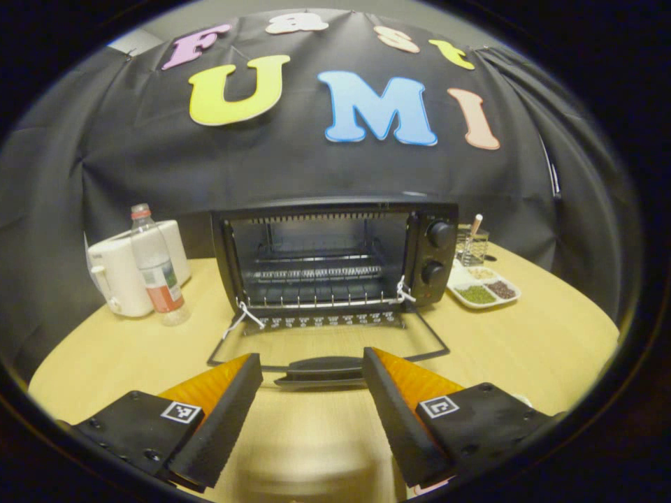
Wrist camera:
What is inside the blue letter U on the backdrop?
The U is yellow, not blue.
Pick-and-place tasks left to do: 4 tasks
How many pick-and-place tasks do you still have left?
I have 4 tasks left to do.
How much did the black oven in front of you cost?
Can't tell from the photo.
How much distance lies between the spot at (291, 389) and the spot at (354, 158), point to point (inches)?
25.2 inches
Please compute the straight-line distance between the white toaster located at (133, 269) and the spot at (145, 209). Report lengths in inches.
5.9 inches
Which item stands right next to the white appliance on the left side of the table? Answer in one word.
Bottle
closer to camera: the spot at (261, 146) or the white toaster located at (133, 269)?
The white toaster located at (133, 269)
